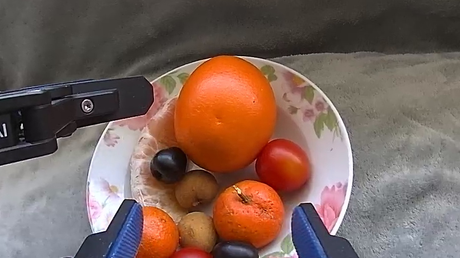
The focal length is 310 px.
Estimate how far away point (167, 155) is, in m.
0.19
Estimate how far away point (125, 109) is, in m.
0.13
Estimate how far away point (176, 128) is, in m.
0.19
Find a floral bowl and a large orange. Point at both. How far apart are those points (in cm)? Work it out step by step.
Floral bowl: at (308, 119), depth ≈ 20.0 cm
Large orange: at (225, 117), depth ≈ 17.2 cm
Difference in the image plane ≈ 5.7 cm
Depth difference = 20.0 - 17.2 = 2.8 cm
Distance = √(difference in the image plane² + depth difference²) = √(5.7² + 2.8²) = 6.4 cm
